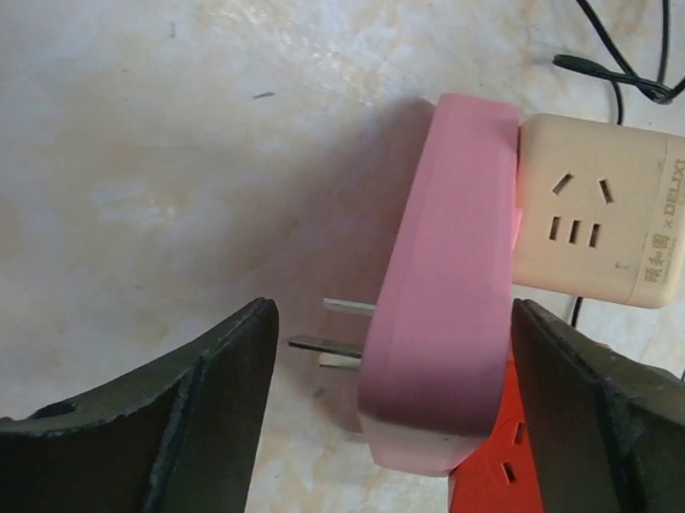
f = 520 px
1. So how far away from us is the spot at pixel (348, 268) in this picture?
Somewhere near 20.8 centimeters.
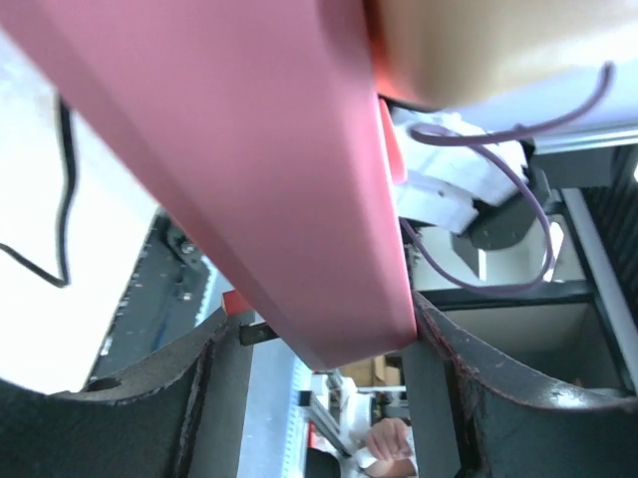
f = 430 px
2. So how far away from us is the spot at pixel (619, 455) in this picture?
Somewhere near 5.4 centimeters.
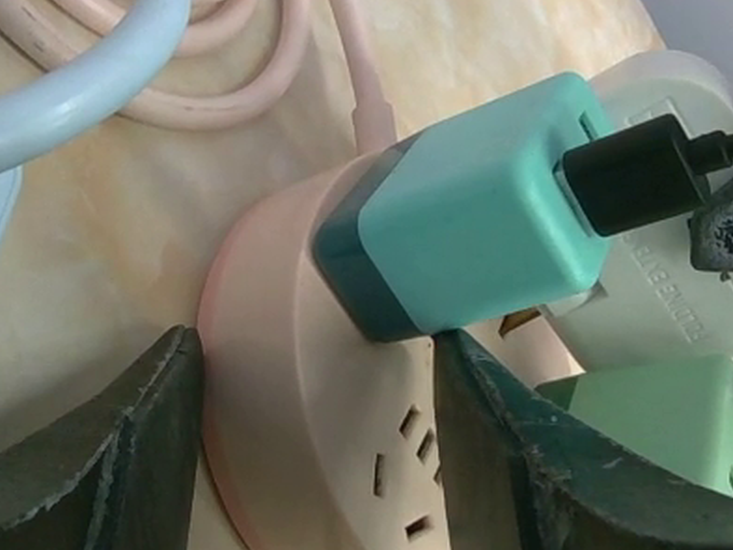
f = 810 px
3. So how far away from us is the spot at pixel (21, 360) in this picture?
Somewhere near 13.1 centimeters.
